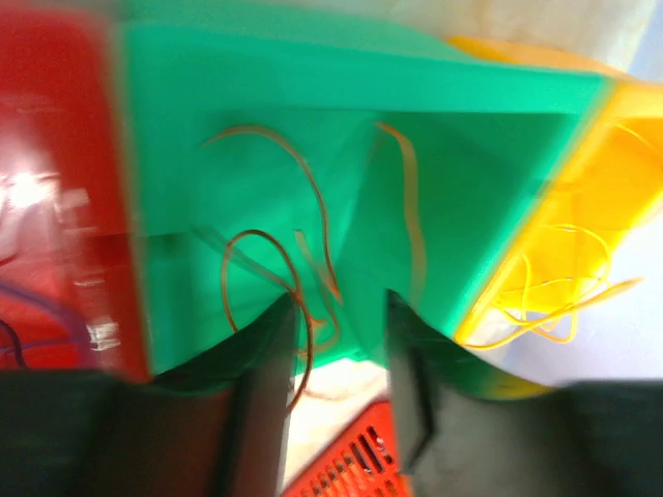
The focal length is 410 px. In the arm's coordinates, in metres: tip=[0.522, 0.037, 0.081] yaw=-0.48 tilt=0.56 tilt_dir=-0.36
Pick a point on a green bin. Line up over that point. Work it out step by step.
Green bin: at (478, 197)
Spot straight below the gripper: (272, 214)
Gap right in the image ≈ 0.060 m
Gap up in the image ≈ 0.025 m
Image right, in the arm's axes = (cos(yaw), sin(yaw)) = (cos(-0.48), sin(-0.48)) = (0.887, -0.462)
Image up, in the arm's axes = (-sin(yaw), cos(yaw)) = (0.462, 0.887)
Move = gap right · image right + gap up · image up = 0.060 · (0.887, -0.462) + 0.025 · (0.462, 0.887) = (0.065, -0.006) m
Target = tip + move = (0.522, 0.037) + (0.065, -0.006) = (0.587, 0.031) m
Distance to move = √(0.065² + (-0.006)²) = 0.065 m
Lined up already (within 0.02 m)? 0.065 ≥ 0.02, so no
